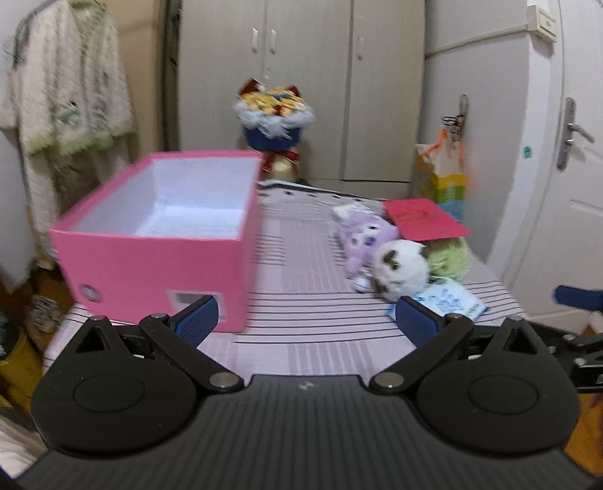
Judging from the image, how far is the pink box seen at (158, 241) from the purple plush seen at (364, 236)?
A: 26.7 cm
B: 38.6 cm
A: 26.7 cm
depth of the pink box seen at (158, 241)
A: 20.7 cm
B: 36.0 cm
A: 20.7 cm
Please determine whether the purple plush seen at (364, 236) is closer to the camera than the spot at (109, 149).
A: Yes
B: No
A: Yes
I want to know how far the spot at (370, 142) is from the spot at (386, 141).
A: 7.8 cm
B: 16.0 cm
A: 7.8 cm
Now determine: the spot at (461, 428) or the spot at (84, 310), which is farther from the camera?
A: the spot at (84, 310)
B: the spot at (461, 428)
A: the spot at (84, 310)
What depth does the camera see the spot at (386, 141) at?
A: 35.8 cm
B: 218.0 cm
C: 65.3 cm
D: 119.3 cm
D: 119.3 cm
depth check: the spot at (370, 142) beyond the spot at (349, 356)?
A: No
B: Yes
B: Yes
